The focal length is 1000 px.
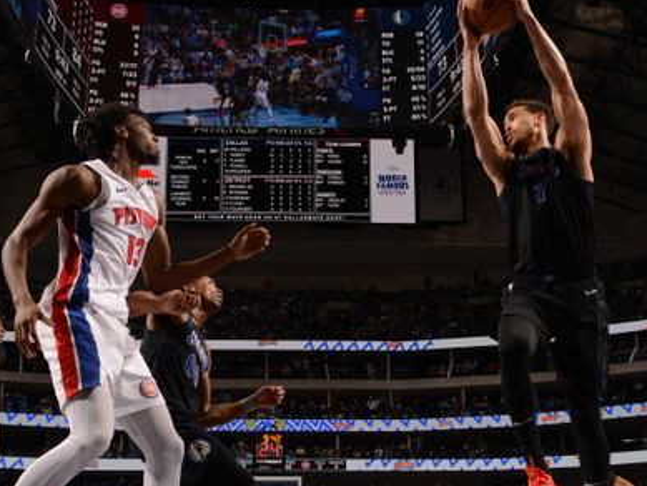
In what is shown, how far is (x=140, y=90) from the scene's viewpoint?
21583mm

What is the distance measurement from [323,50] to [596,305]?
1859cm

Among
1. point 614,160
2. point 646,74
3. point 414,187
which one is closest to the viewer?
point 414,187

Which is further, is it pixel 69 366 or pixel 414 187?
pixel 414 187

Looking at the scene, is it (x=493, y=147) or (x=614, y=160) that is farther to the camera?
(x=614, y=160)

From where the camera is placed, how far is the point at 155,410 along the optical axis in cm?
433

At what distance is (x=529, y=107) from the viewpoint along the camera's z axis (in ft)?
15.6

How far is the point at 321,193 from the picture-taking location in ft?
71.5

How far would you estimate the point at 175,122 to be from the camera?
21.5m

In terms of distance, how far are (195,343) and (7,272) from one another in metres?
1.53

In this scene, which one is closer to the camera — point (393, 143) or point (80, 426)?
point (80, 426)

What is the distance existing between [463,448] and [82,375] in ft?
108

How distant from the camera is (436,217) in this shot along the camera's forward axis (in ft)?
75.8

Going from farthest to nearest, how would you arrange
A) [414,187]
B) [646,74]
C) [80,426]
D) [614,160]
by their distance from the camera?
[614,160], [646,74], [414,187], [80,426]

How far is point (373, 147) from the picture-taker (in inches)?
873

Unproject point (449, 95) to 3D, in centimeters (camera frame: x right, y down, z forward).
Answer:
(258, -300, 2039)

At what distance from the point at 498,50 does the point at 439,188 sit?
4.29 meters

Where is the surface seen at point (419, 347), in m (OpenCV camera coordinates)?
(3.31, 3.57, 34.18)

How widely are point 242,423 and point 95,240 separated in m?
28.6

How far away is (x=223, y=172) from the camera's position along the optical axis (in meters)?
21.6

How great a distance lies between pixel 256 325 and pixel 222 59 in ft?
47.2

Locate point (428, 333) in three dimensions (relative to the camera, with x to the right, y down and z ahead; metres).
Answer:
(3.66, 3.17, 34.81)

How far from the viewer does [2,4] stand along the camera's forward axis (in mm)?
17593
